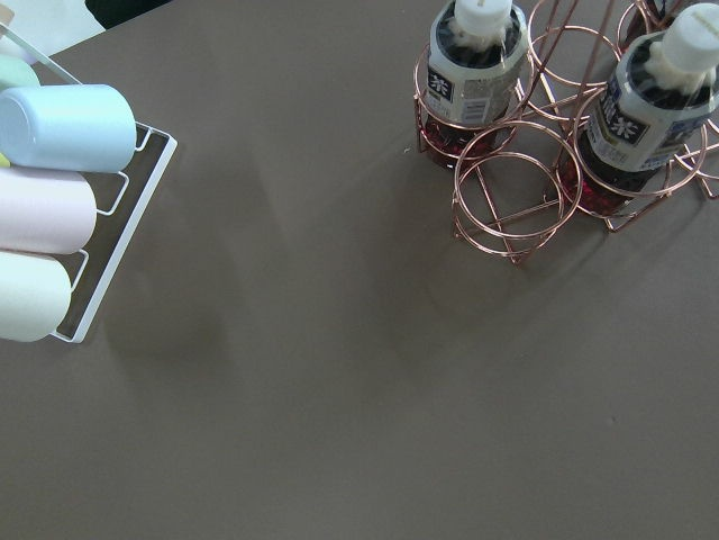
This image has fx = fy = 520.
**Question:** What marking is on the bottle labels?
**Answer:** The labels have a dark square with a white flower-like design.

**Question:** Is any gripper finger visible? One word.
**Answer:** No

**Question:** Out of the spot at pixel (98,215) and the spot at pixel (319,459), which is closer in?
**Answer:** The spot at pixel (319,459).

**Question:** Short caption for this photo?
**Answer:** Pastel cups and bottles in racks

